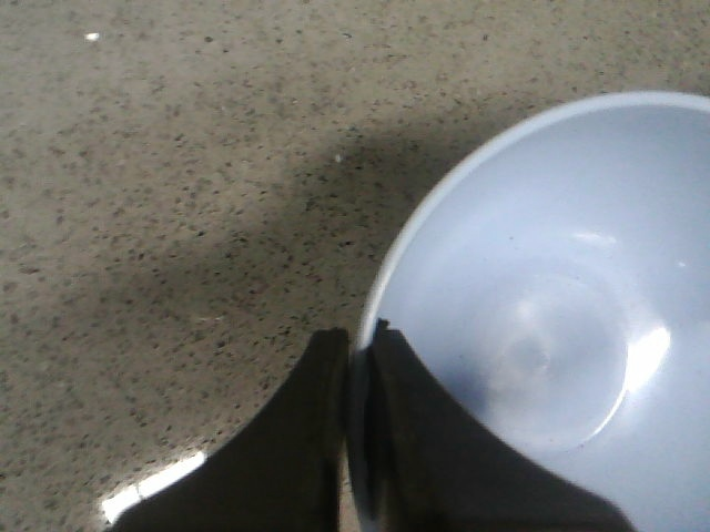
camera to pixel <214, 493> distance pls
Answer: 6.3 centimeters
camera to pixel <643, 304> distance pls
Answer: 16.4 centimeters
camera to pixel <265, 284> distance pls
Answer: 23.8 centimeters
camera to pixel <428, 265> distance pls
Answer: 14.5 centimeters
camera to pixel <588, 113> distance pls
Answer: 12.2 centimeters
